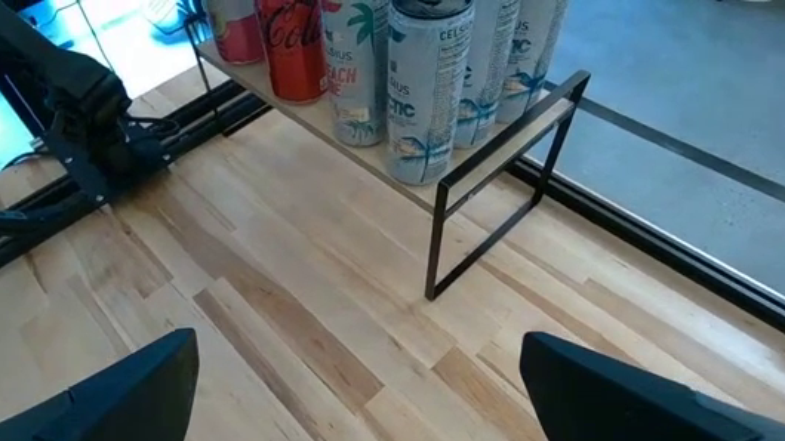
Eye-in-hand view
Prompt: From the jaws, how far left or right is the canned beverage at (473, 126)?
Response: right: 11.8 cm

Prompt: how far left or right do the fingers have to go to be in line with the red can at (295, 24)
Response: left: 4.0 cm

Prompt: Along the approach direction, how far must the gripper still advance to reach the canned beverage at (473, 126)?
Response: 34.5 cm

